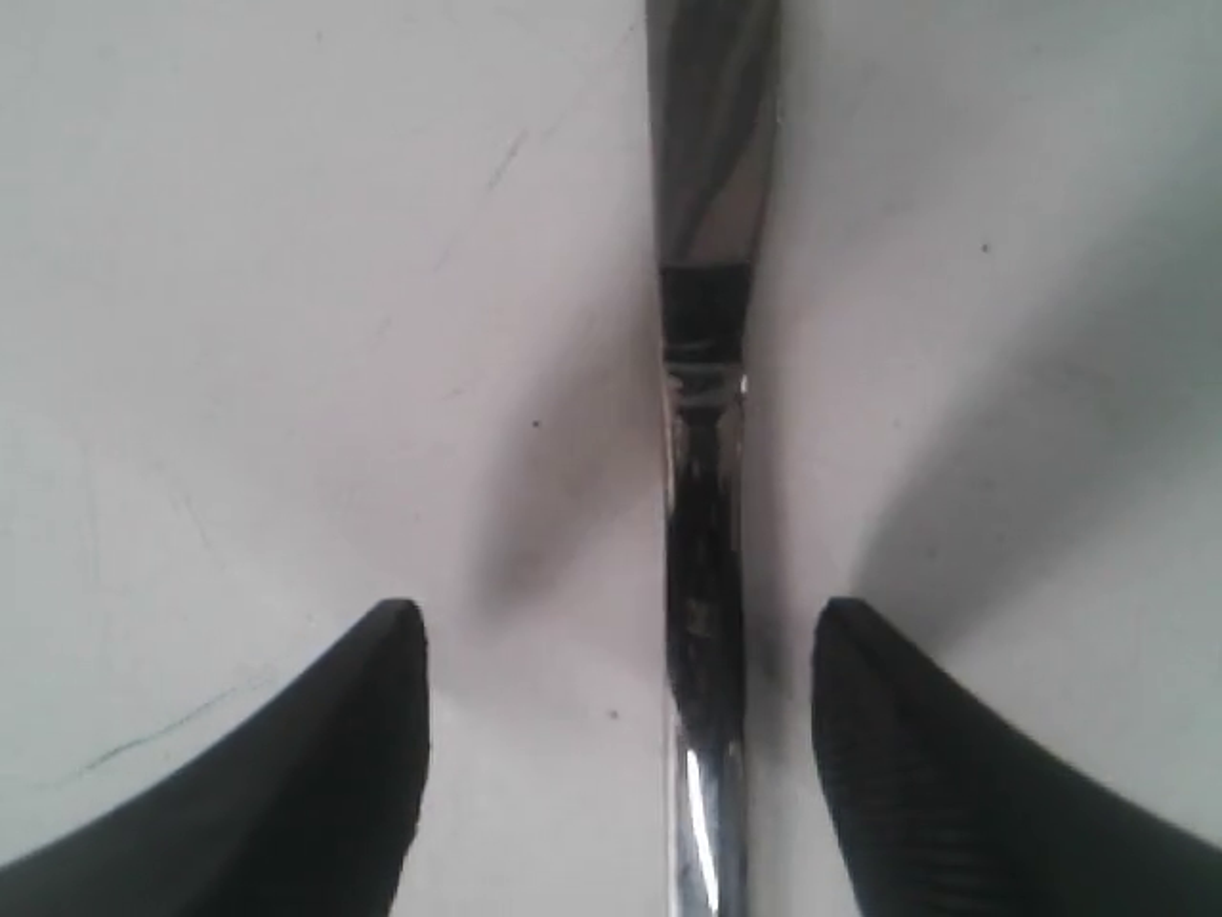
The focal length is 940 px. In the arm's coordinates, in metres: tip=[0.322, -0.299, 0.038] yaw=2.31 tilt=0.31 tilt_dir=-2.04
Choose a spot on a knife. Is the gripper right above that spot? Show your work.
Knife: pixel (711, 46)
Spot straight below the gripper: (629, 638)
Gap right in the picture ≈ 0.011 m
Gap up in the picture ≈ 0.078 m
Picture right, in the arm's axes = (cos(yaw), sin(yaw)) = (cos(2.31), sin(2.31)) = (-0.674, 0.739)
Picture up, in the arm's axes = (-sin(yaw), cos(yaw)) = (-0.739, -0.674)
Move = gap right · picture right + gap up · picture up = 0.011 · (-0.674, 0.739) + 0.078 · (-0.739, -0.674) = (-0.065, -0.044) m
New position = tip + move = (0.322, -0.299) + (-0.065, -0.044) = (0.257, -0.343) m
Distance to move = √((-0.065)² + (-0.044)²) = 0.078 m
Lined up (within 0.02 m)? 0.078 ≥ 0.02, so no
